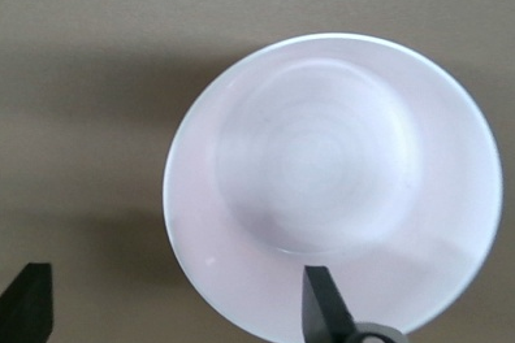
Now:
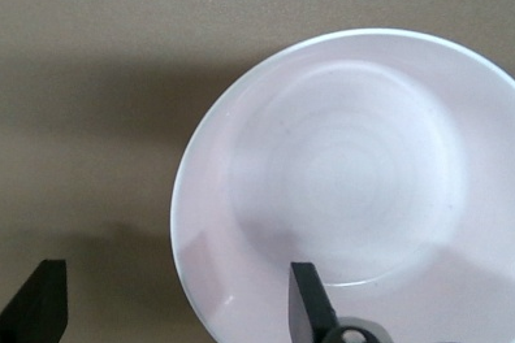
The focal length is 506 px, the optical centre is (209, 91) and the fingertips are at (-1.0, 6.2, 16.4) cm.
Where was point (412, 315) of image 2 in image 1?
[372, 279]
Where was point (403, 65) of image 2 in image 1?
[368, 64]
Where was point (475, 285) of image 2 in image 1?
[424, 253]
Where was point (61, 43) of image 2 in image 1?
[68, 41]
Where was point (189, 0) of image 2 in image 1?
[181, 4]
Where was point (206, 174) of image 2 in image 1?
[194, 157]
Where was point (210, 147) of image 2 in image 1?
[197, 133]
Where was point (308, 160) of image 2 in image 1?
[285, 145]
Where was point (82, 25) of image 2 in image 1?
[87, 25]
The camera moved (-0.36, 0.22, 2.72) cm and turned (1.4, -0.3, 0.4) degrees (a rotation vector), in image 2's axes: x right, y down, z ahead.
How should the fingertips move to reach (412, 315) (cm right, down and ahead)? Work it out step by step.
Same point in image 1: (372, 279)
Lens distortion: small
With the camera's turn undone = (372, 279) rotated by (-1.4, 0.3, -0.4) degrees = (378, 292)
Shift in x = 378 − 412 = -34 px
Pixels from centre = 378 − 209 = 169 px
Depth = (focal length × move right − pixels from centre × move ahead) ÷ shift = (506 × (-0.36) − 169 × 2.72) ÷ (-34) = (-182.16 − 459.68) ÷ (-34) = -641.84 ÷ (-34) = 18.9 cm
Right of the camera ≈ 7.7 cm
Down from the camera ≈ 8.5 cm
From the fingertips = (right, down, depth) − fingertips = (7.7, 8.5, 18.9) − (-1.0, 6.2, 16.4) = (8.7, 2.3, 2.5) cm
Would the fingertips close on that exact spot? no
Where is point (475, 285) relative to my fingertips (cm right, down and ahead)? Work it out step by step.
Same point in image 1: (424, 253)
Lens distortion: small
With the camera's turn undone = (424, 253) rotated by (-1.4, 0.3, -0.4) degrees = (430, 266)
Shift in x = 430 − 475 = -45 px
Pixels from centre = 430 − 209 = 221 px
Depth = (focal length × move right − pixels from centre × move ahead) ÷ shift = (506 × (-0.36) − 221 × 2.72) ÷ (-45) = (-182.16 − 601.12) ÷ (-45) = -783.28 ÷ (-45) = 17.4 cm
Right of the camera ≈ 9.3 cm
Down from the camera ≈ 6.8 cm
From the fingertips = (right, down, depth) − fingertips = (9.3, 6.8, 17.4) − (-1.0, 6.2, 16.4) = (10.3, 0.6, 1.0) cm
Would the fingertips close on that exact spot? no
